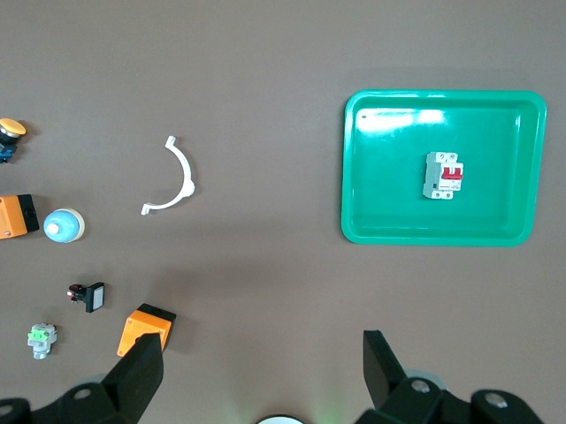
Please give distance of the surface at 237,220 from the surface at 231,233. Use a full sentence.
The surface at 231,233 lies at a distance from the surface at 237,220 of about 28 mm.

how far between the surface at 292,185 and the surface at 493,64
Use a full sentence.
The actual distance between the surface at 292,185 and the surface at 493,64 is close to 399 mm.

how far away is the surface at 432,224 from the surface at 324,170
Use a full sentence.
The distance from the surface at 324,170 to the surface at 432,224 is 220 mm.

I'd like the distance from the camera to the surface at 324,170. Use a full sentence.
From where the picture was taken, the surface at 324,170 is about 613 mm away.

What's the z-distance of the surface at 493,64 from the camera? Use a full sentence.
The camera's distance to the surface at 493,64 comes out to 574 mm.

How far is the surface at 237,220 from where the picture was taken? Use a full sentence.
Relative to the camera, the surface at 237,220 sits at a depth of 633 mm.

